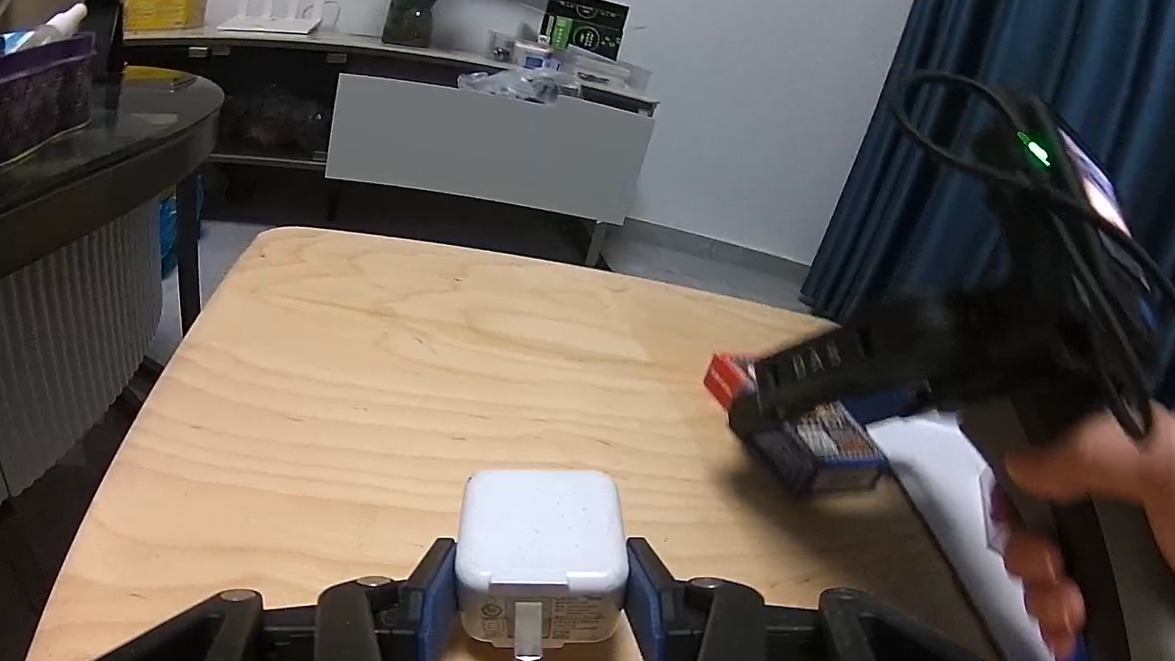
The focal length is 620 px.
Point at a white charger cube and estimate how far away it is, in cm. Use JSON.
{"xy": [541, 548], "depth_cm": 13.3}
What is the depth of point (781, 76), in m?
1.48
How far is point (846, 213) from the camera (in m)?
1.59
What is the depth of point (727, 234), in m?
1.81
